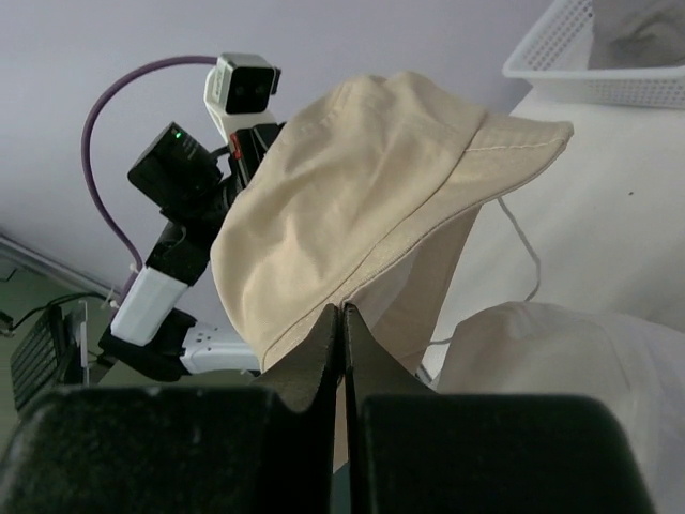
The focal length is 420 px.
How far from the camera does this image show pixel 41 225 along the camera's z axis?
2.392ft

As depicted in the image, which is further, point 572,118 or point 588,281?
point 572,118

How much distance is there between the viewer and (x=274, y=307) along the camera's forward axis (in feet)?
0.55

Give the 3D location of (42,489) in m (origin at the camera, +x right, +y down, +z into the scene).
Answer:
(-0.022, 0.017, 0.030)

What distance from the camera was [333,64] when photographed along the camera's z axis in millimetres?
741

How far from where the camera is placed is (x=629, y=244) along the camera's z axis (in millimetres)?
486

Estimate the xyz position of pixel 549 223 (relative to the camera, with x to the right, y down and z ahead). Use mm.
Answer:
(287, -52, 590)

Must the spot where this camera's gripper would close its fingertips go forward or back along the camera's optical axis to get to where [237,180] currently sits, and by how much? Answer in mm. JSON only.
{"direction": "forward", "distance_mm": 190}

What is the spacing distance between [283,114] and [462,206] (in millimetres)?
669

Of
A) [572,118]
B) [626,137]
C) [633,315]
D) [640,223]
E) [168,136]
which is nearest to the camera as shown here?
[168,136]

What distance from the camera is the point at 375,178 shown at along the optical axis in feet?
0.57

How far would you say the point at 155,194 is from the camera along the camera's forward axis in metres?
0.39

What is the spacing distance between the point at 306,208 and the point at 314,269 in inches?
1.26

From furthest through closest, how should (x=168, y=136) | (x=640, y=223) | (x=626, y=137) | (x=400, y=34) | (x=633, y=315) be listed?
(x=400, y=34) > (x=626, y=137) > (x=640, y=223) > (x=633, y=315) > (x=168, y=136)

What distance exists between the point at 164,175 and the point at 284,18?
0.46 meters

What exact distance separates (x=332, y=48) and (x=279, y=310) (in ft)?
2.25

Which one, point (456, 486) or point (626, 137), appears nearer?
point (456, 486)

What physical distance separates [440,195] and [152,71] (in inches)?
27.38

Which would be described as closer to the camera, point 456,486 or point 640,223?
point 456,486

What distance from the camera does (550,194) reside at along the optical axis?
617 millimetres

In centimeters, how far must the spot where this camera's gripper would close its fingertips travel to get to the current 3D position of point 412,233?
3.6

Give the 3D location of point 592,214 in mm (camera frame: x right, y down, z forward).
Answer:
(322, -59, 545)

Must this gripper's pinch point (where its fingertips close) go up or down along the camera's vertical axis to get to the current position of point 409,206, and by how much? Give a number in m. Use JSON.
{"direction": "up", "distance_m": 0.037}

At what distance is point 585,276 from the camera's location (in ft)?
1.66

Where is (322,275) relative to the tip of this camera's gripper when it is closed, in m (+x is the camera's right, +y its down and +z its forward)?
(-0.008, -0.011, 0.010)

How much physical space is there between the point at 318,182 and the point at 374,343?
3.88 inches

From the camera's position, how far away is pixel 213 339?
1.988 feet
